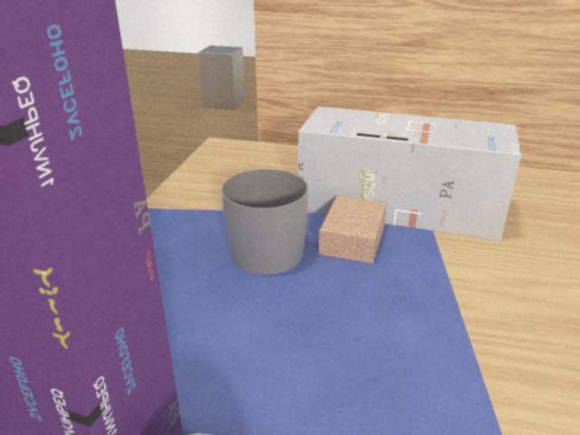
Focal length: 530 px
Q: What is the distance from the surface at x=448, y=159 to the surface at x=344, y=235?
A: 12 cm
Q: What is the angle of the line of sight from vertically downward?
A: 60 degrees
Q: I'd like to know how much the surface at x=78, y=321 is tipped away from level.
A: 90 degrees
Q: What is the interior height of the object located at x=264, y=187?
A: 6 cm
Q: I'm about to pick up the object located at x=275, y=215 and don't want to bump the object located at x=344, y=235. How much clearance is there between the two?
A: 1 cm
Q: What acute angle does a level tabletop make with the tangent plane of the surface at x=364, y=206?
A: 0 degrees
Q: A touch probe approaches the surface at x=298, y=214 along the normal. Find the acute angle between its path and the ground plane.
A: 1 degree
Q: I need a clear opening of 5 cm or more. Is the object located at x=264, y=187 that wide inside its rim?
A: Yes
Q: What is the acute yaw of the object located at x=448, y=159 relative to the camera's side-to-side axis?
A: 17 degrees
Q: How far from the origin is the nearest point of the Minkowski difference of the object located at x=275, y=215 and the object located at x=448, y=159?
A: 5 cm
